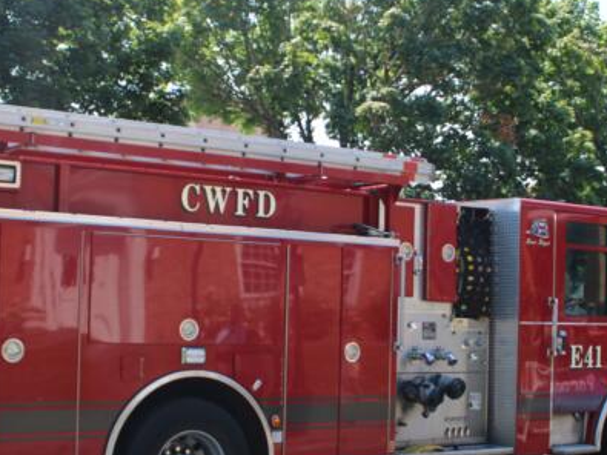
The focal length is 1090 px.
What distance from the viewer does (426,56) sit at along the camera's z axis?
20521 mm

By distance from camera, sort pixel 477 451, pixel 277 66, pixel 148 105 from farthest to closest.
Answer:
pixel 277 66
pixel 148 105
pixel 477 451

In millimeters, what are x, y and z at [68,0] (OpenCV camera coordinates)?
(-3315, -3195, 15721)

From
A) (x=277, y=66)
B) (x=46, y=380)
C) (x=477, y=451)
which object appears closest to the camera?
(x=46, y=380)

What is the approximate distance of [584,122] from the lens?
25.7 metres

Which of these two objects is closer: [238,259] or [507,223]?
[238,259]

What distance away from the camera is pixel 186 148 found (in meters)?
8.78

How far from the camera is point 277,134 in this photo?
74.5 ft

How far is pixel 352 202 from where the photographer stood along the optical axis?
385 inches

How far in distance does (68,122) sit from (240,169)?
1505mm

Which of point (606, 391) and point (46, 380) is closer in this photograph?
point (46, 380)

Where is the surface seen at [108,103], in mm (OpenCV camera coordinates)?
(-3116, -1972, 17687)

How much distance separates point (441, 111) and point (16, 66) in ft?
28.1

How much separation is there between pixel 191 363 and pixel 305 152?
2.05 metres

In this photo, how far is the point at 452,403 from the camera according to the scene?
10528 millimetres

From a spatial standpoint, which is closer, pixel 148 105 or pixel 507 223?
pixel 507 223

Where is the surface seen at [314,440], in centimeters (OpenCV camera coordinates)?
(9, 181, 916)

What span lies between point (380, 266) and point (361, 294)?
32 cm

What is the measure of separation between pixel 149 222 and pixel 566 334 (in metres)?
4.66

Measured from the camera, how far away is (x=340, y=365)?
30.7 ft

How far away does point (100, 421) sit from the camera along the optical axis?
8157mm

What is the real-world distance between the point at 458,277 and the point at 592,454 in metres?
2.56

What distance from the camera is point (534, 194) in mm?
23173
